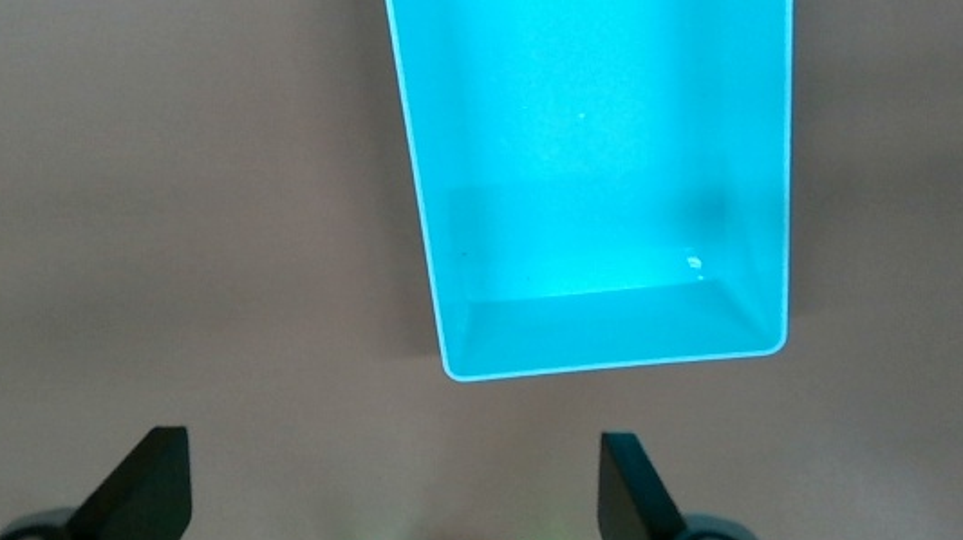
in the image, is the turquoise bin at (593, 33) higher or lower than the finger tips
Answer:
higher
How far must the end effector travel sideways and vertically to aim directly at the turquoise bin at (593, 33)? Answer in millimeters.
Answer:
right: 123 and up: 134
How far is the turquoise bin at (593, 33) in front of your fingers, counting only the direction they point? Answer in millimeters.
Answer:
372
